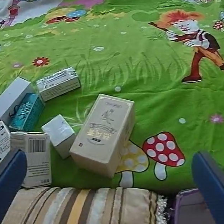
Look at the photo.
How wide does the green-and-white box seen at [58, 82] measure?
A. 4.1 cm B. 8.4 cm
A
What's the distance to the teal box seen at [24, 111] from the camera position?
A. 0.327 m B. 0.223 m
A
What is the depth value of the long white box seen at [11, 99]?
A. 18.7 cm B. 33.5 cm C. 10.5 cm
B
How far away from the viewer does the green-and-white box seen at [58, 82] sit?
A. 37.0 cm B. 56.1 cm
A
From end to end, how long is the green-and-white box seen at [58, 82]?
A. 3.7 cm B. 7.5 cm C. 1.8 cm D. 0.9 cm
B
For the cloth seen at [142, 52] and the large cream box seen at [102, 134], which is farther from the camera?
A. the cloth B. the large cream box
A
